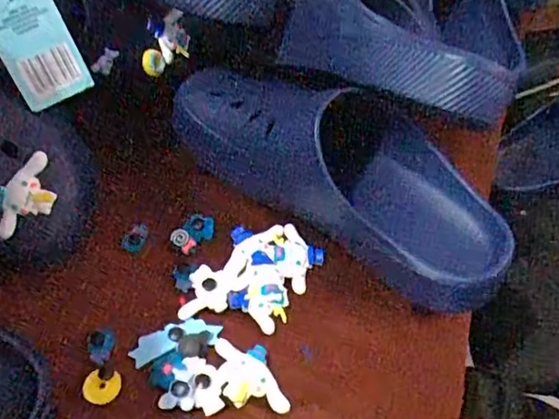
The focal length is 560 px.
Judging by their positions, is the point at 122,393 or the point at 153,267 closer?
the point at 122,393

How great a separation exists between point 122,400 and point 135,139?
0.227m

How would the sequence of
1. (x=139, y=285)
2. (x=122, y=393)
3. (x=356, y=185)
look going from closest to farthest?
(x=122, y=393), (x=139, y=285), (x=356, y=185)

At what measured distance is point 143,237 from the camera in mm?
459

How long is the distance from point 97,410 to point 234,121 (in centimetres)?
24.8

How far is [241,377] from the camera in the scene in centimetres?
37.3

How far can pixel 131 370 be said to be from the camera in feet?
1.260

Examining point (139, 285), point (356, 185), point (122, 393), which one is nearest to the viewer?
point (122, 393)

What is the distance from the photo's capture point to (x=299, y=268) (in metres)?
0.434

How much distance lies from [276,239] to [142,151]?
0.500ft

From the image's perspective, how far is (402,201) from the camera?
465mm

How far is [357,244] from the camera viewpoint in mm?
454

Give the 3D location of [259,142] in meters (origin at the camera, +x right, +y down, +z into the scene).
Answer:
(-0.017, -0.057, 0.479)

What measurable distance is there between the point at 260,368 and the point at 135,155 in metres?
0.227

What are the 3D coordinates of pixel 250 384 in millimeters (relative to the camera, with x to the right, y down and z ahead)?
(-19, 116, 371)

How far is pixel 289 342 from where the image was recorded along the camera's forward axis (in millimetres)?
403

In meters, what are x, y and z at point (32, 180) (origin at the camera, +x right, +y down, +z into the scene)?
(-0.173, -0.020, 0.393)

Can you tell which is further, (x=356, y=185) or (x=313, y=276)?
(x=356, y=185)

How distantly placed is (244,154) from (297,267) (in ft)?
0.378

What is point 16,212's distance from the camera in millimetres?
391

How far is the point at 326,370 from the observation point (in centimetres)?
39.3

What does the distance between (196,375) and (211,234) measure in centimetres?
12.6

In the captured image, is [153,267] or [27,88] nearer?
[27,88]
